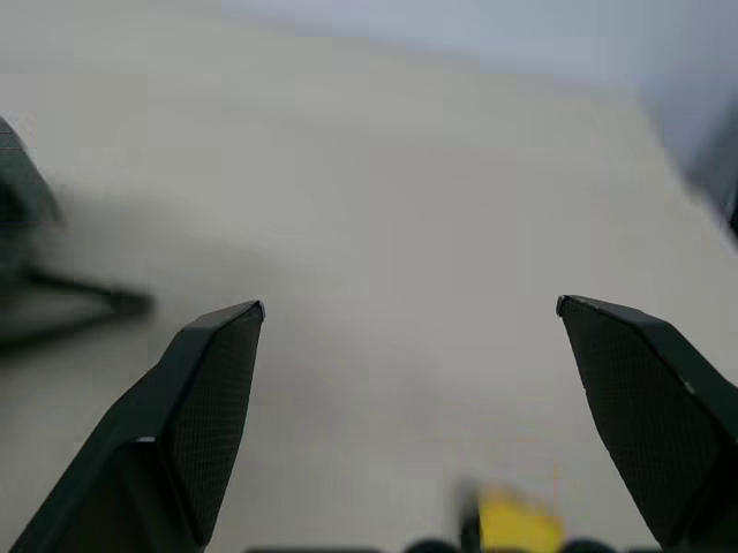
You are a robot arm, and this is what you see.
At which pixel can you see the yellow block, and how far away, in cm?
519,525, 16.6 cm
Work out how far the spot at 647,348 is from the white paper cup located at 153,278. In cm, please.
I can't find the white paper cup in this picture.
